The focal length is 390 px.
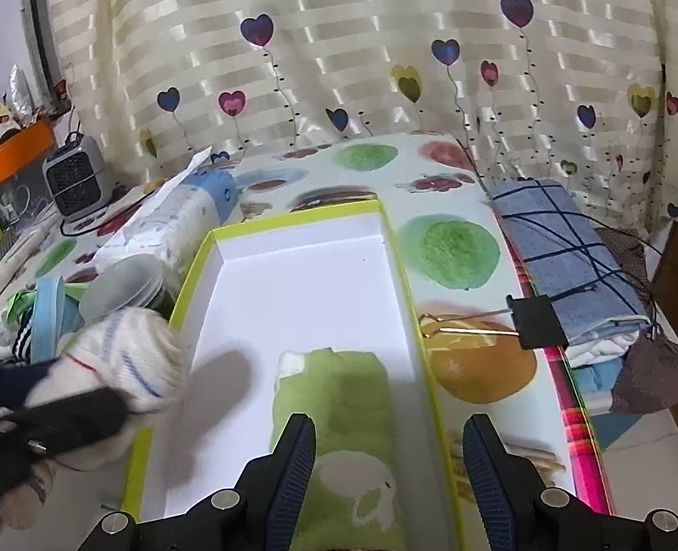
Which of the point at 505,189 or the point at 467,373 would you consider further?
the point at 505,189

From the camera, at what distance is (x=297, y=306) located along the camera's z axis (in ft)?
0.91

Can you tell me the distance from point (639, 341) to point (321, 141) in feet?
2.17

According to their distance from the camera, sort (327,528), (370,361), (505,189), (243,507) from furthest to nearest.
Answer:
(505,189)
(370,361)
(327,528)
(243,507)

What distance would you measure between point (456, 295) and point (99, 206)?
2.020ft

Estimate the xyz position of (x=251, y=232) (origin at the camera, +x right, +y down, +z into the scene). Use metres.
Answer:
(-0.076, -0.038, 0.329)

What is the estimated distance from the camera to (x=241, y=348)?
25.3cm

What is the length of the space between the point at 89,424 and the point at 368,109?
668mm

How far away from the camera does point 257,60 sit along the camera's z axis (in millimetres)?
630

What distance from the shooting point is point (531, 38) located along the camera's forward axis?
54.0 cm

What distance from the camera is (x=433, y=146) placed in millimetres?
488

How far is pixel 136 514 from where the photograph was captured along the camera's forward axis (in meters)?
0.14

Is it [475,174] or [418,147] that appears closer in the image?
[475,174]

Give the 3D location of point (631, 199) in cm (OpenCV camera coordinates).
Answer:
(62.7, -19.3, 66.1)

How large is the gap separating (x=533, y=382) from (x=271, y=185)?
15.11 inches

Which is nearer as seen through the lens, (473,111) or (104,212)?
(104,212)

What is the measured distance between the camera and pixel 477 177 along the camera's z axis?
42.0 centimetres

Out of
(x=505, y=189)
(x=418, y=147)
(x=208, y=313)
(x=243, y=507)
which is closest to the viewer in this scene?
(x=243, y=507)

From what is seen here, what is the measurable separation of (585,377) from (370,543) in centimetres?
55.3

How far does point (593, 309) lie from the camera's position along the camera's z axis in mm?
468

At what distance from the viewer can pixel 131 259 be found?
0.27 m

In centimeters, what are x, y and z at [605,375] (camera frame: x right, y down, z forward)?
(42.7, 15.0, 49.8)

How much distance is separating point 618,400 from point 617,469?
36.6cm
